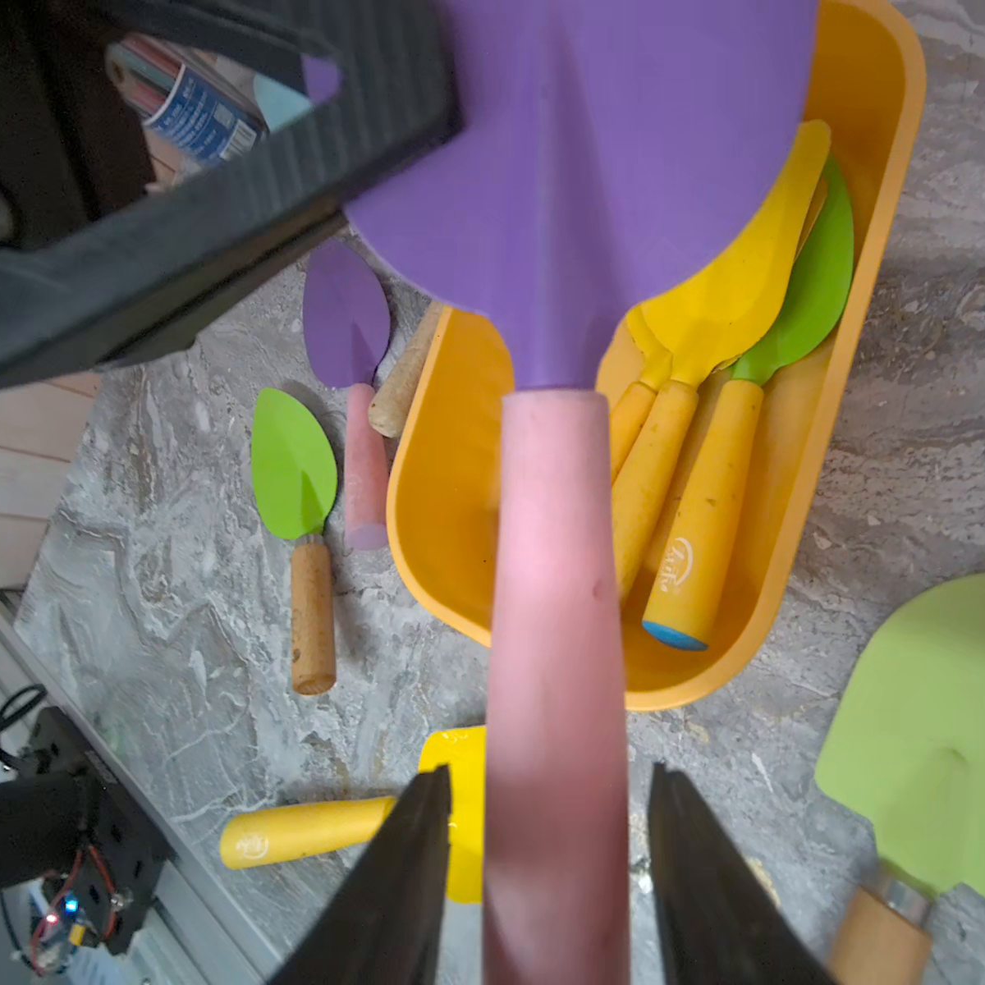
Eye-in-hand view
Question: Along the viewing direction, how far away is the pink-handled purple pointed shovel seen at (631, 107)? Answer in a sentence.
Answer: The pink-handled purple pointed shovel seen at (631, 107) sits about 8.3 cm away.

Question: Along the viewing direction, how far away is the pink handle seen at (555, 914)? Answer in a sentence.
Answer: The pink handle seen at (555, 914) sits about 7.3 cm away.

Question: how much left or right till im lined up with the pink-handled purple pointed shovel seen at (631, 107)
Answer in a sentence.
Answer: It's 1.1 cm to the right.

